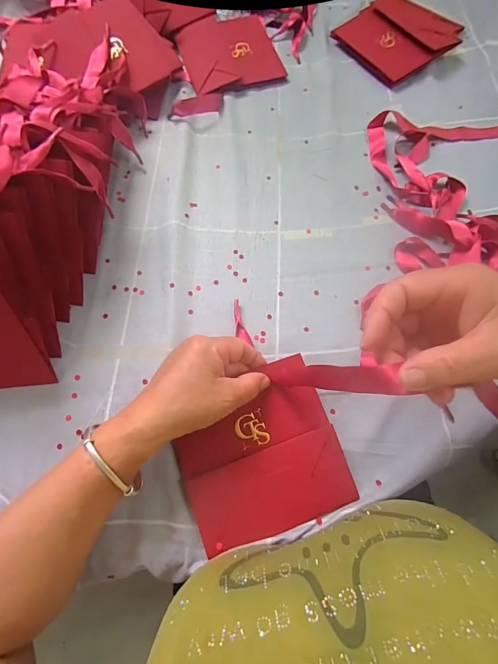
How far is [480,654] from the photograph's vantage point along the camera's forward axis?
0.525ft

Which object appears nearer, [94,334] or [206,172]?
[94,334]

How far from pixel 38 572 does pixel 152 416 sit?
123 millimetres

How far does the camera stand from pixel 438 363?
0.571 ft

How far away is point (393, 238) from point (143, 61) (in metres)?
0.418

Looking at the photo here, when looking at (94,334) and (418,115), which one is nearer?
(94,334)

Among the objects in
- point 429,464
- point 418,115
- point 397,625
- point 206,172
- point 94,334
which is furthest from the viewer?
point 418,115

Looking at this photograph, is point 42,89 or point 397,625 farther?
point 42,89

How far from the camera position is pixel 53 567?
0.719ft

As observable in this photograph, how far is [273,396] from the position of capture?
298 millimetres

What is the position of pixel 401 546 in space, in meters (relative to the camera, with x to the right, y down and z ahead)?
(0.102, 0.143, 0.215)

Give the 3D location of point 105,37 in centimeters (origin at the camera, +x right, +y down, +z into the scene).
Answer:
(-19.5, -40.0, 43.8)

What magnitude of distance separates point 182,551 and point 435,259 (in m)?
0.396

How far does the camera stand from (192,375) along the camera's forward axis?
24.4 cm

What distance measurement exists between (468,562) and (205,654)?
0.169 meters

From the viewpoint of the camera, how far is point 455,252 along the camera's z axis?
0.368m

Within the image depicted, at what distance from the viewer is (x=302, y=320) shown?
349 millimetres

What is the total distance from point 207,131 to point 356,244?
0.262 metres

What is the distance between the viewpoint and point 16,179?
0.877 feet

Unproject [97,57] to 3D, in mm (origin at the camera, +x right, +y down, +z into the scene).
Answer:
(-201, -364, 428)

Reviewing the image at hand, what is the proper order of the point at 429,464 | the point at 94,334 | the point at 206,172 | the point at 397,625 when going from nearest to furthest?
the point at 397,625 → the point at 429,464 → the point at 94,334 → the point at 206,172

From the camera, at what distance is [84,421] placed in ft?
1.010

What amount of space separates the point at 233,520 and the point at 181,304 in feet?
0.696
